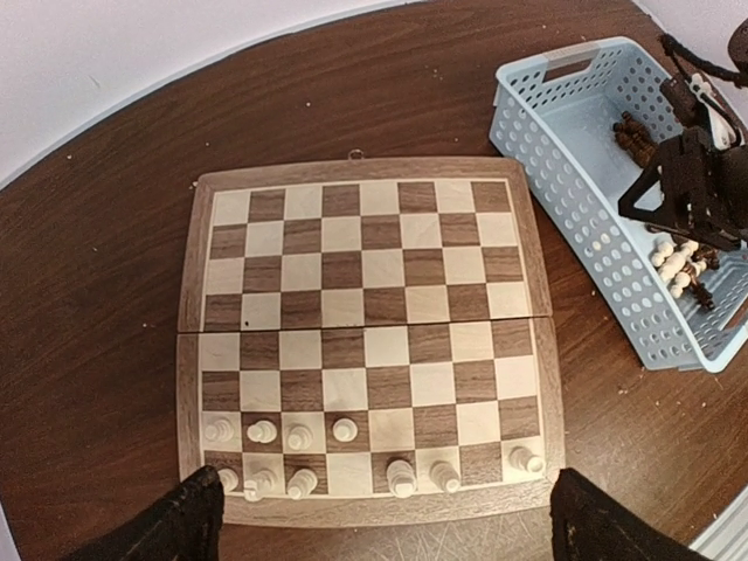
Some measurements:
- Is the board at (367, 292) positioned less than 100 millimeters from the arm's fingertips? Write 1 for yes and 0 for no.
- 0
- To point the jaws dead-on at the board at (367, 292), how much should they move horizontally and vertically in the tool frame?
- 0.6 inches left and 1.2 inches down.
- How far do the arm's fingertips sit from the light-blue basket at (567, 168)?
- 10.6 inches.
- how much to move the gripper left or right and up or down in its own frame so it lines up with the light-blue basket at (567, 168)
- 5.4 inches right and 2.4 inches up.
